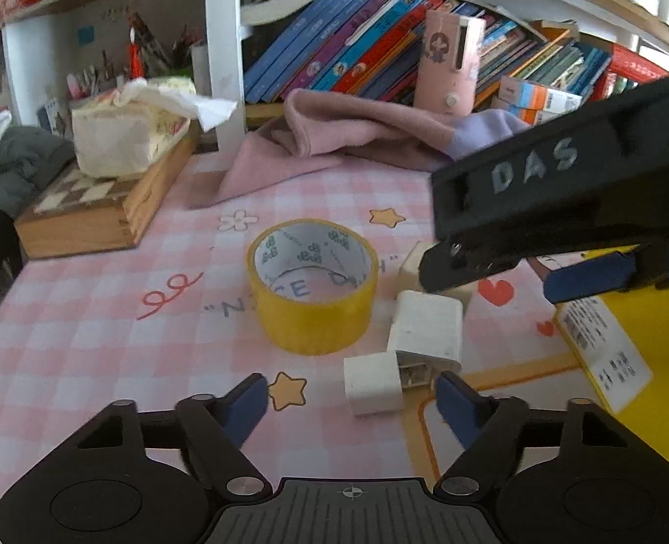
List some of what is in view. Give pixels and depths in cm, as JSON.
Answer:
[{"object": "yellow tape roll", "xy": [312, 285], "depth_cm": 27.4}, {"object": "white charger", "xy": [427, 335], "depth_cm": 20.5}, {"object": "yellow cardboard box", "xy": [648, 335], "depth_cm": 15.3}, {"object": "tissue pack", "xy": [127, 133], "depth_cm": 28.5}, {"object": "wooden chessboard box", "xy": [93, 212], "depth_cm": 27.9}, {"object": "small white cube", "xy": [373, 384], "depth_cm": 18.1}]

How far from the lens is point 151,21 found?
1.787 feet

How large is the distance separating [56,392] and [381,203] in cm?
33.7

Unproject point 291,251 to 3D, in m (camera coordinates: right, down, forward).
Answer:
(-0.032, -0.015, 0.274)

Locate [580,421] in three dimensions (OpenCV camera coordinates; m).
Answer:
(0.061, 0.037, 0.071)

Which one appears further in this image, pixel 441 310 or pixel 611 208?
pixel 441 310

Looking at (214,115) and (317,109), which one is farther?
(317,109)

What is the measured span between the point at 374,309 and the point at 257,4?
1.383ft

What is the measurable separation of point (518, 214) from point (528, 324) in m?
0.212

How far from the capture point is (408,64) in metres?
0.489

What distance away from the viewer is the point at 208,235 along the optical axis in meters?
0.324

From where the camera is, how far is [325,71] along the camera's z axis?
0.494m

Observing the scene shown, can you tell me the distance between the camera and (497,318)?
0.823 feet

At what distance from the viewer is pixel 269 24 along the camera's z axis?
0.460m

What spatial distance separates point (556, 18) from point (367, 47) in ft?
1.496

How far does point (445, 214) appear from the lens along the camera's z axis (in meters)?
0.086

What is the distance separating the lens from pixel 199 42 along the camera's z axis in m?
0.445

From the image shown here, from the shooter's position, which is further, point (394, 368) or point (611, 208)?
point (394, 368)
